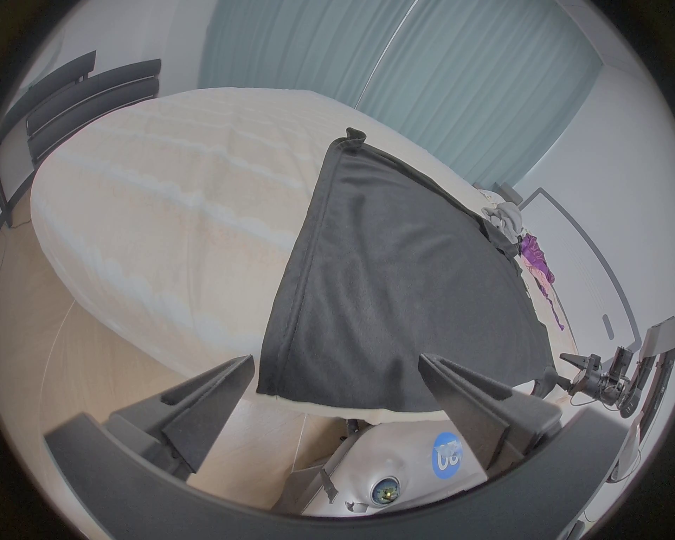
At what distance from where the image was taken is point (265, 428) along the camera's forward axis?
34.8 cm

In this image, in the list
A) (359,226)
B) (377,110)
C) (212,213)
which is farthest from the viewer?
(377,110)

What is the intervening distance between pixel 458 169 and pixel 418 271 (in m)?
1.878

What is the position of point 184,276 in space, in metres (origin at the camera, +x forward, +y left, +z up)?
(0.090, 0.091, -0.003)

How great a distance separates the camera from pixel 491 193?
3.666ft

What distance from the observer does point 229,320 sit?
9.2cm

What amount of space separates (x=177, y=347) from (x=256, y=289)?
66 mm

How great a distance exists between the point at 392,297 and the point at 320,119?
0.501 m

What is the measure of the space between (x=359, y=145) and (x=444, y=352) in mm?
329

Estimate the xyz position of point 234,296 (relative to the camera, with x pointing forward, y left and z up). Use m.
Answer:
(0.098, 0.060, -0.015)

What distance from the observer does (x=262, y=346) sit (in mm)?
88

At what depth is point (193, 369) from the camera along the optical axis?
9.3 centimetres

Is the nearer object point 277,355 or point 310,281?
point 277,355

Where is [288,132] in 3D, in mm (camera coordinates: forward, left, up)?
(256, 80, 233)

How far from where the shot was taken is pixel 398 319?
129mm

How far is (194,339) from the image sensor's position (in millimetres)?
85

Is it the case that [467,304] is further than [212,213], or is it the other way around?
[467,304]

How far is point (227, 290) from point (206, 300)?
0.045 ft

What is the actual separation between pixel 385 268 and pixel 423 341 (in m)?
0.066

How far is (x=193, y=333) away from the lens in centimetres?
8.4

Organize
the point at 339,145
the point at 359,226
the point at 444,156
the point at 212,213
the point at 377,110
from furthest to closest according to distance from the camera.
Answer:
1. the point at 444,156
2. the point at 377,110
3. the point at 339,145
4. the point at 359,226
5. the point at 212,213

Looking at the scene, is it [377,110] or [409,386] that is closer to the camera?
[409,386]

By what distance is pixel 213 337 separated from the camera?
87mm
